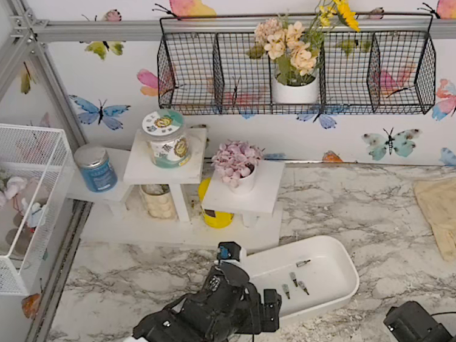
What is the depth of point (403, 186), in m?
1.19
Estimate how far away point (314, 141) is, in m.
1.22
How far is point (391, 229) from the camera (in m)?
1.10
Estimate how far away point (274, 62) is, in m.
0.83
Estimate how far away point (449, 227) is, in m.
1.09
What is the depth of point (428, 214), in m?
1.13
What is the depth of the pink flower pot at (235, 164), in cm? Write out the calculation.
Endpoints: (229, 187), (241, 141)
Actual size ~ 9.3 cm
Size in pixels = sqrt((241 - 229)**2 + (187 - 141)**2) = 48 px
Focal length ~ 460 px
Depth = focal length * actual size / size in pixels = 460 * 9.3 / 48 = 89.1 cm
